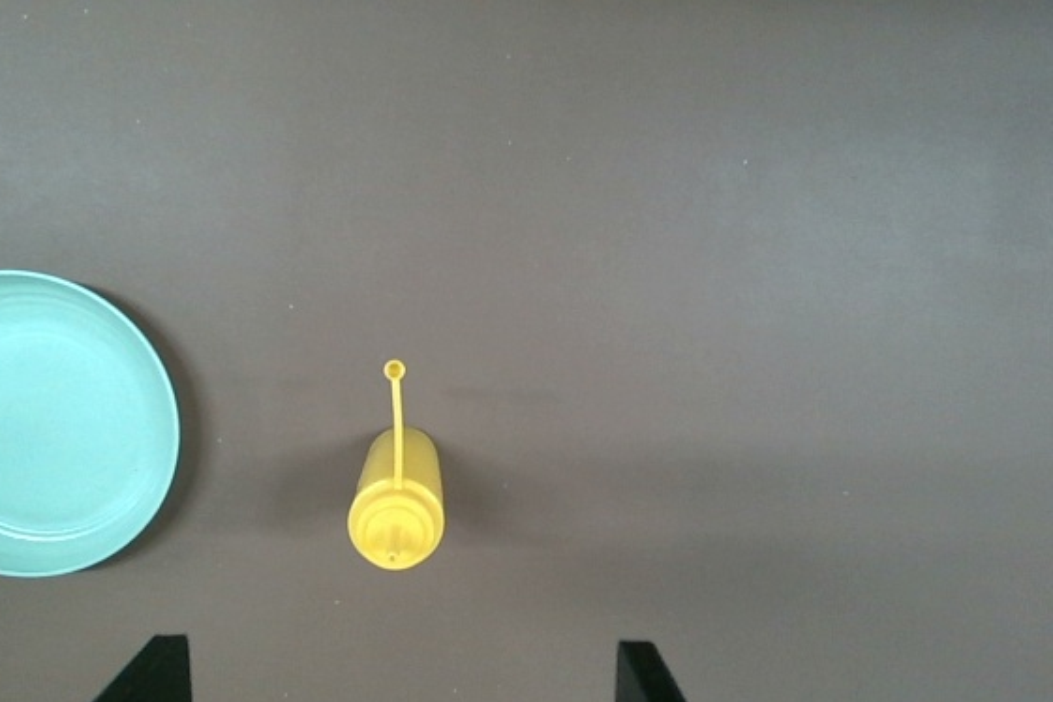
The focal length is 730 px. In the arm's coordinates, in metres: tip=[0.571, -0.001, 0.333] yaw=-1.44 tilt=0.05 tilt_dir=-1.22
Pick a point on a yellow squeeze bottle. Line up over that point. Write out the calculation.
Yellow squeeze bottle: at (396, 518)
Spot straight below the gripper: (414, 447)
Offset right in the picture ~ -0.008 m
Offset up in the picture ~ -0.021 m
Picture right, in the arm's axes = (cos(yaw), sin(yaw)) = (cos(-1.44), sin(-1.44)) = (0.130, -0.991)
Picture up, in the arm's axes = (-sin(yaw), cos(yaw)) = (0.991, 0.130)
Move = offset right * picture right + offset up * picture up = -0.008 * (0.130, -0.991) + (-0.021) * (0.991, 0.130) = (-0.022, 0.005) m
Goal = tip + move = (0.571, -0.001) + (-0.022, 0.005) = (0.549, 0.004) m
Length of the move = sqrt((-0.022)**2 + 0.005**2) = 0.023 m
Lined up before moving (within 0.02 m)? 0.023 >= 0.02, so no
